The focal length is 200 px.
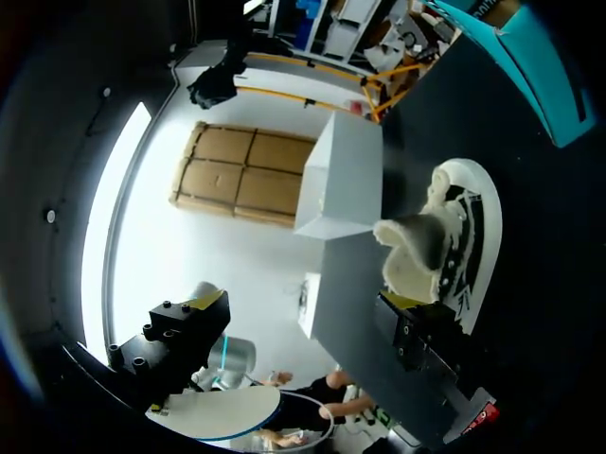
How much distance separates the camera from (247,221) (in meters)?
1.567

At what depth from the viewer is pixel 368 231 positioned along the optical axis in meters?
0.482

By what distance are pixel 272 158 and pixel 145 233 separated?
4.295ft

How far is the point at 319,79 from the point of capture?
167.8 centimetres

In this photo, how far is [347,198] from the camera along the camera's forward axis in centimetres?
42.4

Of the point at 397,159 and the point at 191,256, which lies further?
the point at 191,256

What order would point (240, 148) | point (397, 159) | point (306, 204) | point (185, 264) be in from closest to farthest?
point (397, 159), point (306, 204), point (185, 264), point (240, 148)

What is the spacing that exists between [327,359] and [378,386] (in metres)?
1.530

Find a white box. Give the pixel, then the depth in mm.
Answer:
[346,170], 432 mm

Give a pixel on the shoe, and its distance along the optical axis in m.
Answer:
[469,237], 0.147 m

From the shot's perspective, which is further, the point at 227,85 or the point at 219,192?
the point at 219,192

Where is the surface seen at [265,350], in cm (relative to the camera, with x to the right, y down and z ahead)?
(-31.9, 105.3, 142.6)

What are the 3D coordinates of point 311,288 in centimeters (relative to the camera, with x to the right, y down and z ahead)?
(5.7, 43.9, 133.1)

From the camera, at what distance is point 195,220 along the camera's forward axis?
148.6 cm

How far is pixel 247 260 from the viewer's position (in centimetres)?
151.8

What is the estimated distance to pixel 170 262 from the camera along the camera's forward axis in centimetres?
137.8

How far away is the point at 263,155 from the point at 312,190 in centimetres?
98.8

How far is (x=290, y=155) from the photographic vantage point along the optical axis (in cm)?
161.4

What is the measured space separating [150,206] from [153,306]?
0.885m
